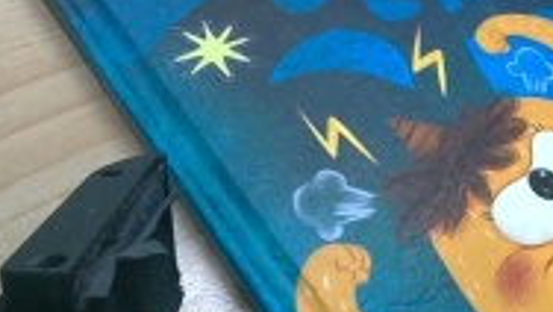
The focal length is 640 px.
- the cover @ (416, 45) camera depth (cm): 16.4
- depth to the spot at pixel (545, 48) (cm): 17.0
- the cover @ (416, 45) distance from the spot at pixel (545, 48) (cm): 3.8
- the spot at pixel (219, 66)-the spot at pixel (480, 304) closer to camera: spot at pixel (480, 304)
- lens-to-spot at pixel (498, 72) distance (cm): 16.2
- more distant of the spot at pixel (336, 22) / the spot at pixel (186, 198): spot at pixel (336, 22)
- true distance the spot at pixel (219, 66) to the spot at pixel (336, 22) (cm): 3.4
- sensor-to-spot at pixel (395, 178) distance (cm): 13.8
